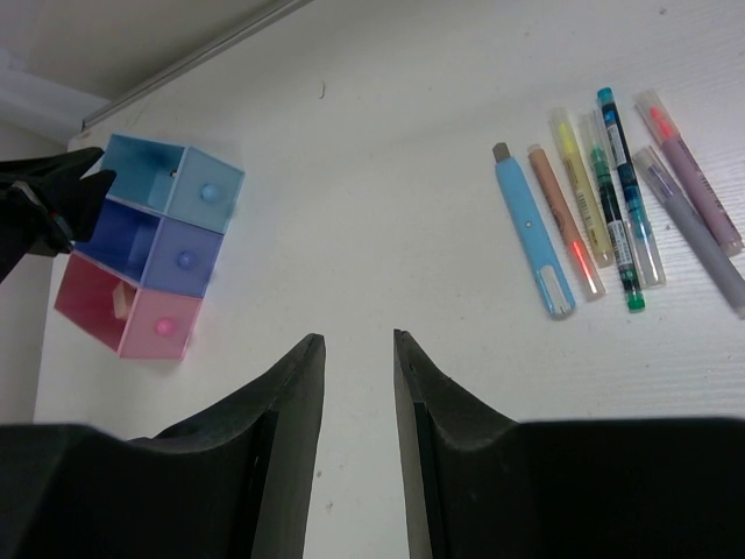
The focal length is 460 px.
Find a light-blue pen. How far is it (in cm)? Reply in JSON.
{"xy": [532, 247], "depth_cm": 32.3}
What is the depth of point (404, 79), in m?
0.419
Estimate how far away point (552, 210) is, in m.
0.327
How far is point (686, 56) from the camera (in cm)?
30.0
